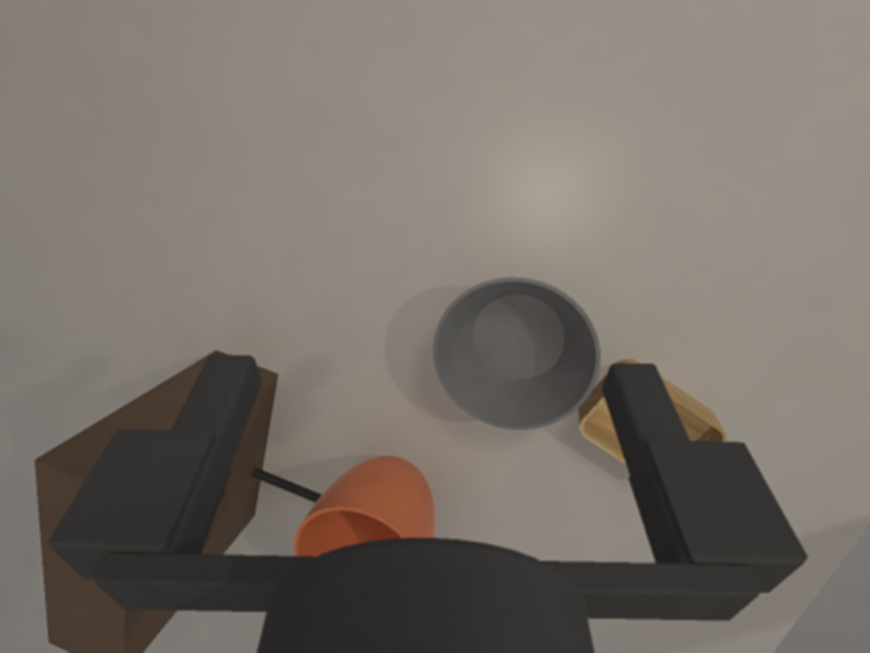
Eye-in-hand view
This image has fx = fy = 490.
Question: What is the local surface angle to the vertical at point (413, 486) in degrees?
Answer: 12°

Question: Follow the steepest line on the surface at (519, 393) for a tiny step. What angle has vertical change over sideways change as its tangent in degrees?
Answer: 61°

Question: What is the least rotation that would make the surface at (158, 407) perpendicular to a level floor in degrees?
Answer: 0°

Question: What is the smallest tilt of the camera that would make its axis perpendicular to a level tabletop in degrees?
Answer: 24°

